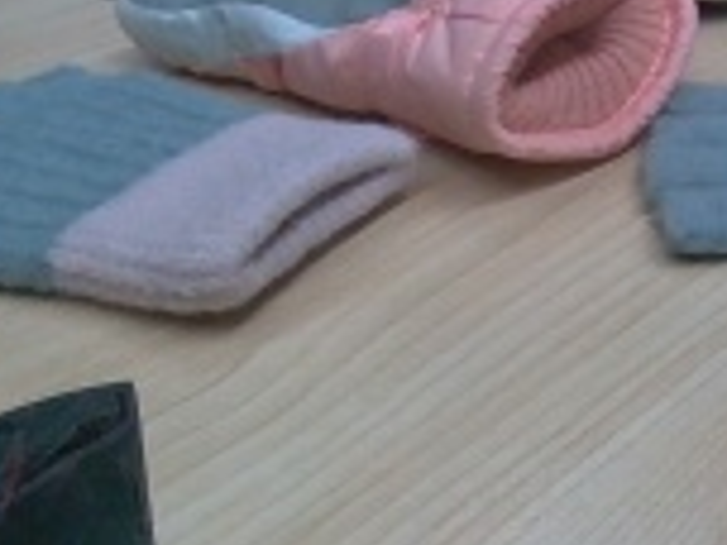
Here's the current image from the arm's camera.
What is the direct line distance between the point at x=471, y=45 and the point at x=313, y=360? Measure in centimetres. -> approx 9.6 cm
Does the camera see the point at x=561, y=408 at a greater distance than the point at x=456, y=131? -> no
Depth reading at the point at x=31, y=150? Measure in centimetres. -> It's 31.1 cm away.
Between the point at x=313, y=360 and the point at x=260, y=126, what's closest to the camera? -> Looks like the point at x=313, y=360.
